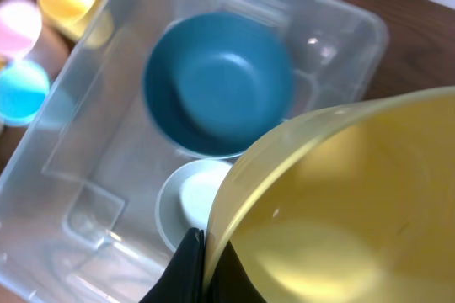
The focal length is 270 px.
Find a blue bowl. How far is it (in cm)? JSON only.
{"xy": [219, 77], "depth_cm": 33.5}
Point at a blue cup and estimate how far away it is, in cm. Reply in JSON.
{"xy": [21, 82], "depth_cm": 34.9}
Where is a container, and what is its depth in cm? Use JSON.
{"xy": [64, 241], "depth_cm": 38.8}
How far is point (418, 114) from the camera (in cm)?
10.5
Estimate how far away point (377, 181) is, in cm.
12.4
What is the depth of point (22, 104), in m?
0.350
